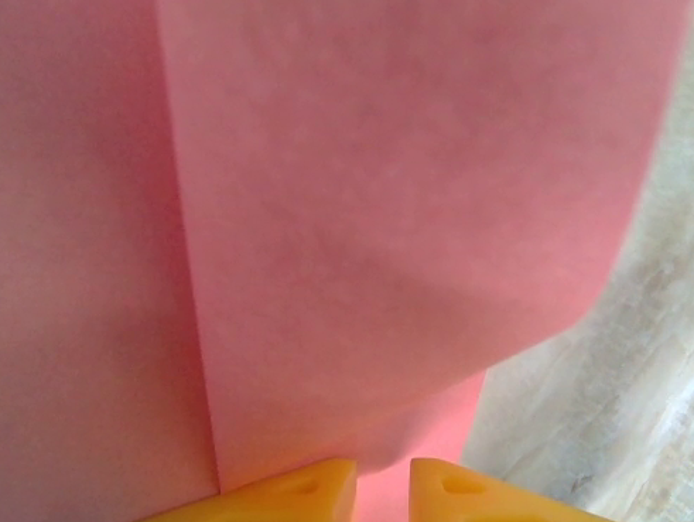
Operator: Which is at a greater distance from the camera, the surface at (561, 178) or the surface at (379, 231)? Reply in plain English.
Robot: Measured from the camera, the farther of the surface at (561, 178) and the surface at (379, 231) is the surface at (561, 178).
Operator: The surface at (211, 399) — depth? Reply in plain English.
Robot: The distance between the lens and the surface at (211, 399) is 0.067 m.
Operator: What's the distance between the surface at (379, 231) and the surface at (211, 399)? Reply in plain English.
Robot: A straight line from the surface at (379, 231) to the surface at (211, 399) would be 0.030 m long.
